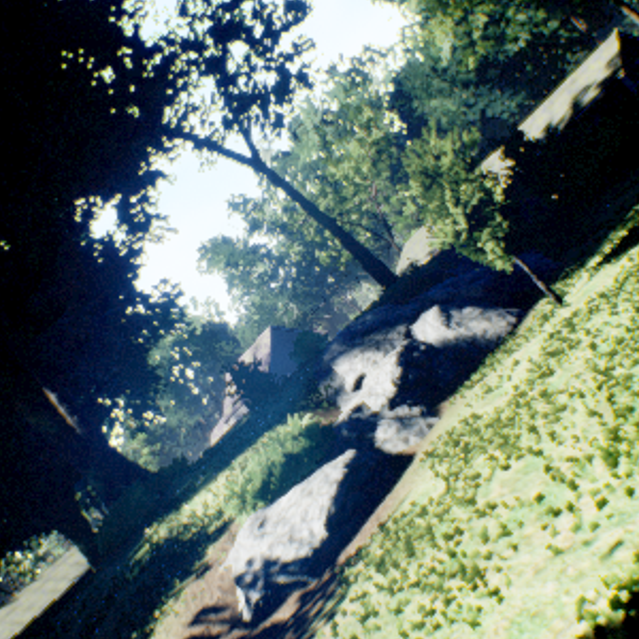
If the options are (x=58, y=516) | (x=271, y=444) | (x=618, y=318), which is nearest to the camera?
(x=618, y=318)

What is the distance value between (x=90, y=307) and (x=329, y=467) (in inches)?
1026

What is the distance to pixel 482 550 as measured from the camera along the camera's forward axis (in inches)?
296

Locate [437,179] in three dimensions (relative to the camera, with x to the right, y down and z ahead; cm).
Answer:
(267, -324, 1589)

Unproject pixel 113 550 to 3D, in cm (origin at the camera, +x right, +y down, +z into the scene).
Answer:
(-697, 775, 2270)

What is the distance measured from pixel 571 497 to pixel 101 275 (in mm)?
37621

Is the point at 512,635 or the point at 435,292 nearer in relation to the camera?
the point at 512,635

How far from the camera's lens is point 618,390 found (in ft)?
27.5

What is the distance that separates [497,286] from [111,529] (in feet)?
48.4

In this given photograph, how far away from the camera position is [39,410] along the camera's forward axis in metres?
29.4

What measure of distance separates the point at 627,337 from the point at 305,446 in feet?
24.9

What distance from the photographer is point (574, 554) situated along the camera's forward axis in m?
5.97

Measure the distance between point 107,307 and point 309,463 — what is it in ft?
92.0

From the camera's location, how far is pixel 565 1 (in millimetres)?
80487

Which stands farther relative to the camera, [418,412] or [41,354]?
[41,354]

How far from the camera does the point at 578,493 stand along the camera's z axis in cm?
680

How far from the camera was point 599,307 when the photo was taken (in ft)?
42.4

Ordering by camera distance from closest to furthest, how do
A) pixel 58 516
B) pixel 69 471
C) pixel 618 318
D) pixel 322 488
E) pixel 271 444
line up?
1. pixel 618 318
2. pixel 322 488
3. pixel 271 444
4. pixel 58 516
5. pixel 69 471

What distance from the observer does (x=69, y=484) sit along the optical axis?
4436cm

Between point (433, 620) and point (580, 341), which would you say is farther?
point (580, 341)

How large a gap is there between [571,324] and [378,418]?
498 centimetres

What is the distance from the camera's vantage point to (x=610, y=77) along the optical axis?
3907cm

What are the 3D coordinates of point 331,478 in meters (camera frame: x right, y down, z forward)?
(0.18, 3.13, 13.71)
